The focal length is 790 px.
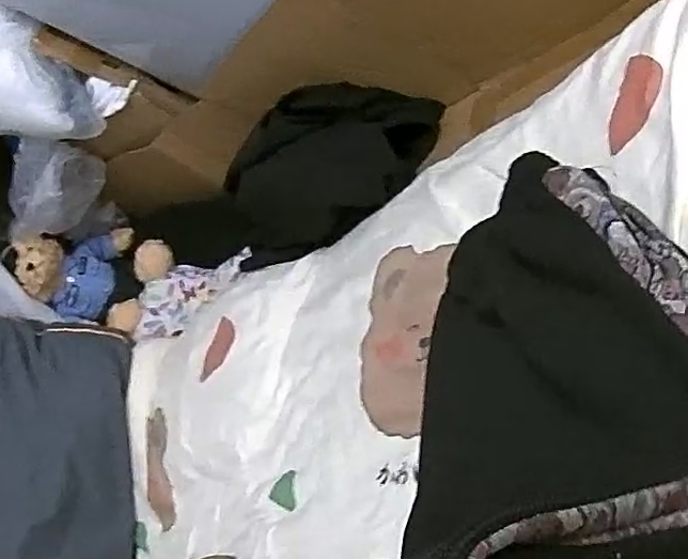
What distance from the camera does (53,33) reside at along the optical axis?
95.4cm

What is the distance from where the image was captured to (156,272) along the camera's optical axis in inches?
45.44

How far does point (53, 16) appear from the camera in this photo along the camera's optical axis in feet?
3.043

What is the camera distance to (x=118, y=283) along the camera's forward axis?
46.28 inches

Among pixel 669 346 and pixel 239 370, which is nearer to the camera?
pixel 669 346

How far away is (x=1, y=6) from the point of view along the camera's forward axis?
0.930m

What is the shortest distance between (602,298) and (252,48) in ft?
1.830

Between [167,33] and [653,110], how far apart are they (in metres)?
0.618

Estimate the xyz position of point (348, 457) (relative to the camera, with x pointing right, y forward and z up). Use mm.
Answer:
(3, 675, -151)

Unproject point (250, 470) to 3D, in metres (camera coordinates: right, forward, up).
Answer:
(-0.101, 0.832, -0.200)

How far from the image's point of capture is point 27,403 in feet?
3.305

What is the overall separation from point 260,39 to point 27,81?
33.7cm

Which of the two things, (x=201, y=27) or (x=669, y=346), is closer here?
(x=669, y=346)

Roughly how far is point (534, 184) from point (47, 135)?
0.730 metres

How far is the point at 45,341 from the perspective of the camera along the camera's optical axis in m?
1.058

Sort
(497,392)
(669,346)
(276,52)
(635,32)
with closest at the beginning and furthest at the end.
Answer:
(669,346), (497,392), (635,32), (276,52)

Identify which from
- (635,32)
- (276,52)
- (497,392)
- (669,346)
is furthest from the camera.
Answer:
(276,52)

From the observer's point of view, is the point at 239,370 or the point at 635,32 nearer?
the point at 635,32

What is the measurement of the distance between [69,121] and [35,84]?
0.222ft

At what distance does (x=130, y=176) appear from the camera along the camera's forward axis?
1126 mm

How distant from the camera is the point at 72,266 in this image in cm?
116.1

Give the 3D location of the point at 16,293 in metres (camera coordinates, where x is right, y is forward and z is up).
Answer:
(-0.474, 1.096, -0.008)

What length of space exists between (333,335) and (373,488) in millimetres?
208
